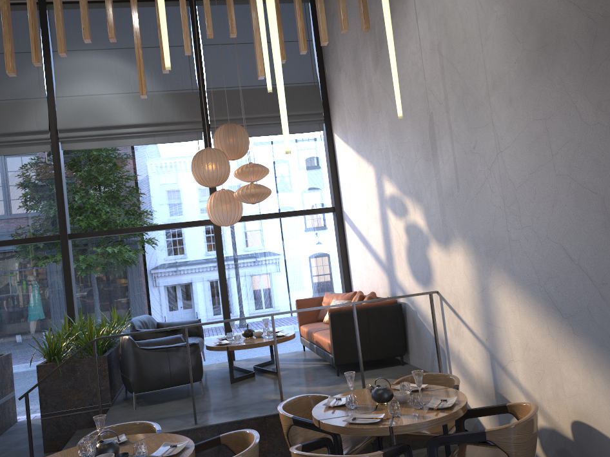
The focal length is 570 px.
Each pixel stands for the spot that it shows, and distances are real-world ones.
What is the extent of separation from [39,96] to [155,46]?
1.75 meters

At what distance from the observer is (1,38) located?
25.9 feet

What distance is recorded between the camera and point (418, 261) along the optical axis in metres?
5.84

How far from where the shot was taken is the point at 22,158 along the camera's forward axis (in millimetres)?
7990

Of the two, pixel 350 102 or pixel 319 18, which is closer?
pixel 319 18

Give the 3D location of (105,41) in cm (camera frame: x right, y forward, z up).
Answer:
(-284, 815, 266)

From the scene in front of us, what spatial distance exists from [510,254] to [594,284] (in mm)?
871

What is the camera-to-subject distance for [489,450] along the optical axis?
383 cm

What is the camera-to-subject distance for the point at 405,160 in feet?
19.3

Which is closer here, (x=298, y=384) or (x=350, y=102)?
(x=298, y=384)

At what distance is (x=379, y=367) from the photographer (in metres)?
6.41

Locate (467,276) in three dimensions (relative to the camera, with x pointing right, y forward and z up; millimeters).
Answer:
(1368, 4797, -401)

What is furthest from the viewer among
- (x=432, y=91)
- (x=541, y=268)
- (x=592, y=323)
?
(x=432, y=91)

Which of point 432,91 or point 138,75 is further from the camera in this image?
point 138,75

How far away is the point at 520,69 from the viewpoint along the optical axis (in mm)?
3739

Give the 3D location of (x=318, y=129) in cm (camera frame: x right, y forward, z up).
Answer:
(21, 864, 149)

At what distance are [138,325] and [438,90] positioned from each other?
471 cm

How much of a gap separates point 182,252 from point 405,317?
353cm

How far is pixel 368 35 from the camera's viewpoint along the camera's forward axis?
658cm

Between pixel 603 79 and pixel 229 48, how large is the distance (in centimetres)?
637

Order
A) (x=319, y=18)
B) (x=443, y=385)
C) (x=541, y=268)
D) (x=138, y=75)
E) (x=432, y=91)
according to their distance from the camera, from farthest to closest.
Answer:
(x=319, y=18), (x=138, y=75), (x=432, y=91), (x=443, y=385), (x=541, y=268)

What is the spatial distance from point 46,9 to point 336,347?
615 centimetres

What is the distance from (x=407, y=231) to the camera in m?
6.03
